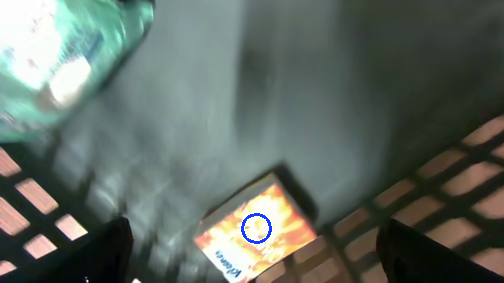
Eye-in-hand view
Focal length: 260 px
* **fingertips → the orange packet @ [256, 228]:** 10.3 cm
